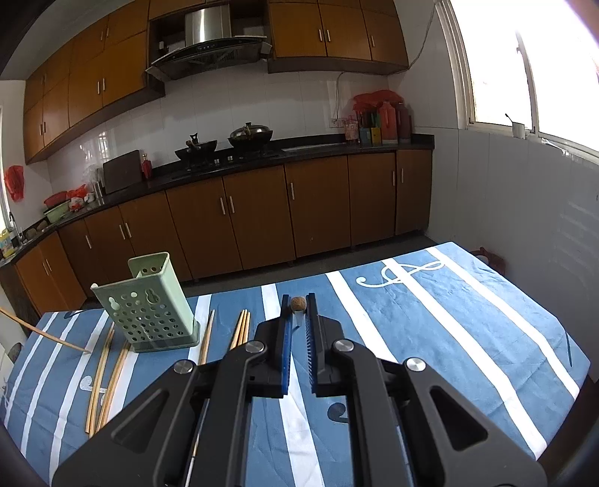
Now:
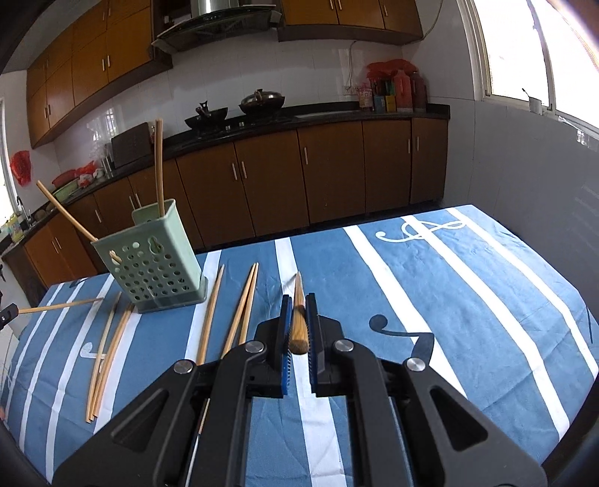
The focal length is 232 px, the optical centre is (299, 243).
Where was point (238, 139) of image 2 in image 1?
[226, 174]
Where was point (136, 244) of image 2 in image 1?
[133, 294]
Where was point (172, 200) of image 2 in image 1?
[166, 254]
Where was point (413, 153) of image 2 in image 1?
[398, 185]
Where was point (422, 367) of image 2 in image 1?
on the gripper
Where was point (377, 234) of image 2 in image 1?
[357, 280]
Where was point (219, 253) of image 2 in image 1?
[209, 297]
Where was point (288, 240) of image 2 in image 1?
[274, 286]
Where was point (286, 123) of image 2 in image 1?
[273, 158]
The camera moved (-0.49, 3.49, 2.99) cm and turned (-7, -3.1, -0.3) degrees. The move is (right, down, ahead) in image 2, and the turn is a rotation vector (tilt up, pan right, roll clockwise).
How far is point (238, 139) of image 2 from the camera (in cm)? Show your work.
Same point in image 1: (226, 174)
Lens distortion: too large to triangulate
Depth ≈ 123.1 cm
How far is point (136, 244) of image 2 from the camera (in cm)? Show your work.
Same point in image 1: (133, 294)
Lens distortion: too large to triangulate
Depth ≈ 24.0 cm
